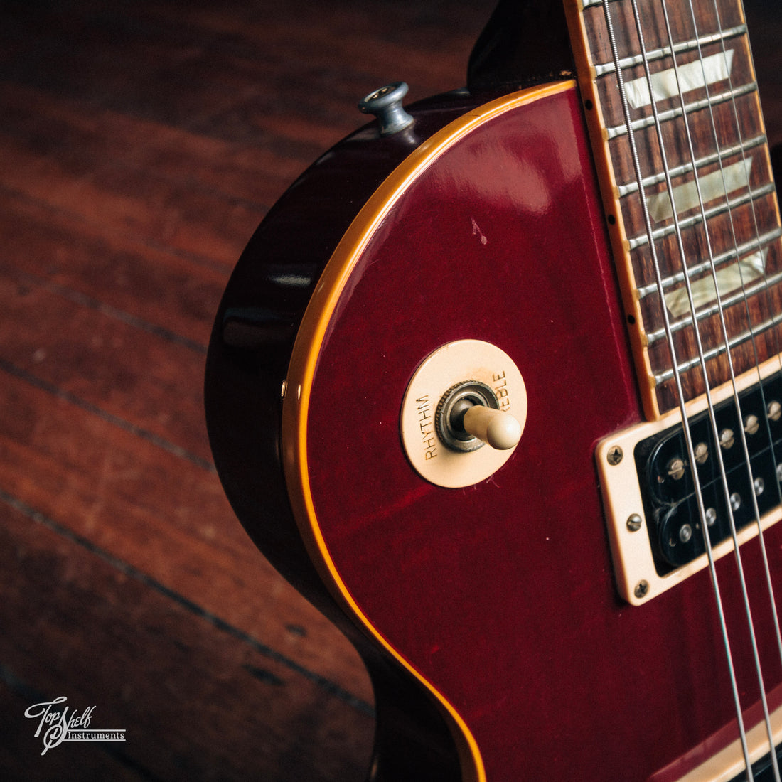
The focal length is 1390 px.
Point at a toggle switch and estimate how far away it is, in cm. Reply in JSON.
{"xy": [462, 413], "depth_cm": 42.7}
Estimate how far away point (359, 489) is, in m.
0.417
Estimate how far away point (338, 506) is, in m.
0.415
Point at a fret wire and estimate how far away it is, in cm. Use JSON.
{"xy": [667, 49], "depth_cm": 45.0}
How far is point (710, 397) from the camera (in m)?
0.476
